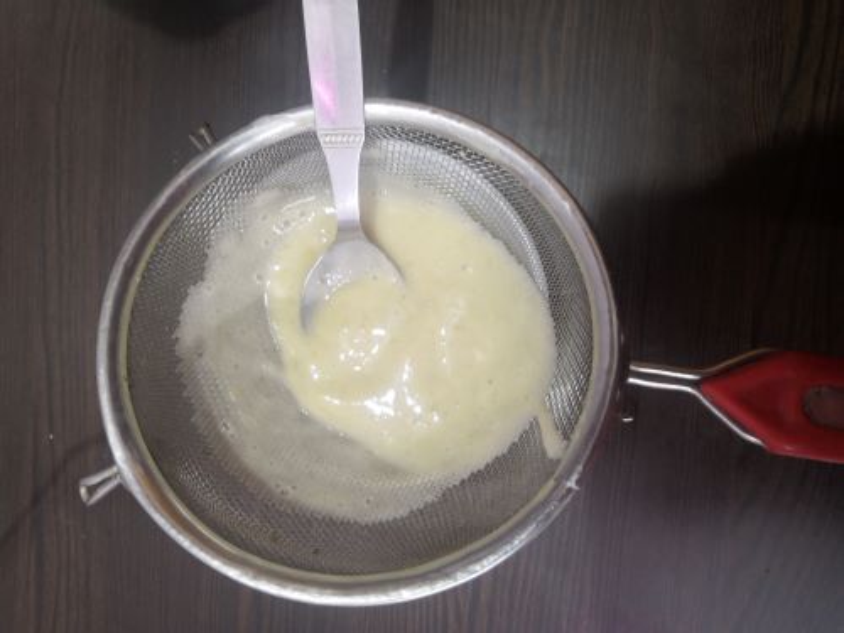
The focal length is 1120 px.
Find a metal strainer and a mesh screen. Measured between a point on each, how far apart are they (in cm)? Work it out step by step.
Metal strainer: at (235, 486), depth ≈ 37.8 cm
Mesh screen: at (205, 436), depth ≈ 38.2 cm
Difference across the image ≈ 2.0 cm
Depth difference = 38.2 - 37.8 = 0.4 cm
Distance = √(difference across the image² + depth difference²) = √(2.0² + 0.4²) = 2.0 cm
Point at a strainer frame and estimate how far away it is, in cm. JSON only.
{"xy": [385, 581], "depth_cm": 34.1}
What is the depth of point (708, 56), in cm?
41.7
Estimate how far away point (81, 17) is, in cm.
42.6
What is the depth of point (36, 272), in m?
0.420
